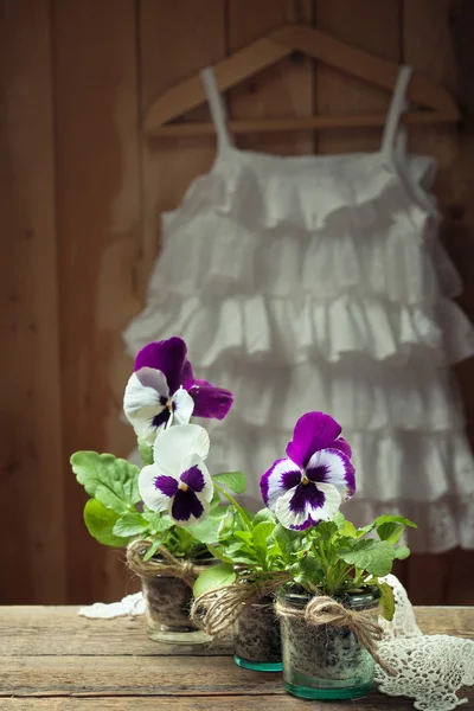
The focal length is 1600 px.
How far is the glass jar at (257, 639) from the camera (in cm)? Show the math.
Opposite edges: (262, 598), (265, 672)
Physical size ≈ 4.8 cm
Size in pixels = sqrt((265 - 262)^2 + (672 - 598)^2) = 74 px
Distance = focal length * physical size / size in pixels = 1600 * 4.8 / 74 = 103.8 cm
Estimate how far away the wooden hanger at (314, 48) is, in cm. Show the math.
Opposite edges: (144, 121), (457, 105)
Physical size ≈ 38.1 cm
Size in pixels = sqrt((457 - 144)^2 + (121 - 105)^2) = 313 px
Distance = focal length * physical size / size in pixels = 1600 * 38.1 / 313 = 194.8 cm
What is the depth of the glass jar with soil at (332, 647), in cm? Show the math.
Opposite edges: (346, 593), (346, 700)
Physical size ≈ 6.5 cm
Size in pixels = 700 - 593 = 107 px
Distance = focal length * physical size / size in pixels = 1600 * 6.5 / 107 = 97.2 cm
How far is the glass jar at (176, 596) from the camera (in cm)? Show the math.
Opposite edges: (201, 560), (200, 644)
Physical size ≈ 5.7 cm
Size in pixels = sqrt((201 - 200)^2 + (644 - 560)^2) = 84 px
Distance = focal length * physical size / size in pixels = 1600 * 5.7 / 84 = 108.6 cm
